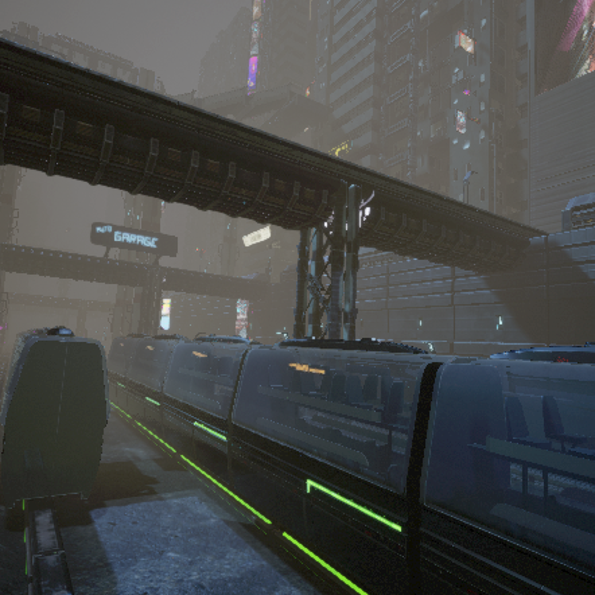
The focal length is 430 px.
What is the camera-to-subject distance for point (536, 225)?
36.1 m

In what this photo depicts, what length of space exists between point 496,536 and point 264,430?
8493 mm

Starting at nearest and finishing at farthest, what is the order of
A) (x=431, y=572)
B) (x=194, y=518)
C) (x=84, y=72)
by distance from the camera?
(x=431, y=572) < (x=84, y=72) < (x=194, y=518)

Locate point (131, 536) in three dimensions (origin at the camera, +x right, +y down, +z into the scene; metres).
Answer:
(-5.11, 7.32, 13.09)

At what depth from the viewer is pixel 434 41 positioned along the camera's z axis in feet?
172

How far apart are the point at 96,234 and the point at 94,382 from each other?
91.4 feet

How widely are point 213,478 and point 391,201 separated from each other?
14234 mm

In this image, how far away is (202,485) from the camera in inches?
717

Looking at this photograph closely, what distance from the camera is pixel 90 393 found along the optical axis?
1366cm

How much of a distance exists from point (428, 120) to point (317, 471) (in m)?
47.7

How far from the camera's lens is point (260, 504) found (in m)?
13.3

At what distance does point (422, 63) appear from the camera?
51.1 metres

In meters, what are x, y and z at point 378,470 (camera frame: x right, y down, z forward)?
(2.13, 4.54, 11.38)

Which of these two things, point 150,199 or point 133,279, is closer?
point 133,279

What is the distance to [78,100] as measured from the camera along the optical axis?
12.2 meters

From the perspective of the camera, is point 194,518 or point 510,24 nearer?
point 194,518

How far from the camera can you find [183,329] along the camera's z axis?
74006 millimetres

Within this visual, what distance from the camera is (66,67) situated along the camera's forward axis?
1153 centimetres

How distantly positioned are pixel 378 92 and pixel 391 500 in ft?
179

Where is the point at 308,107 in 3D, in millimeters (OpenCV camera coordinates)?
(1516, -26359, 59604)

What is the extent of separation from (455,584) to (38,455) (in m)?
11.8

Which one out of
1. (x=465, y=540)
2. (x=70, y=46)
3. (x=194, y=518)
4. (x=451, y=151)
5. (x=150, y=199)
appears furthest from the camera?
(x=70, y=46)

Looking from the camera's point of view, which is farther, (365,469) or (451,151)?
(451,151)
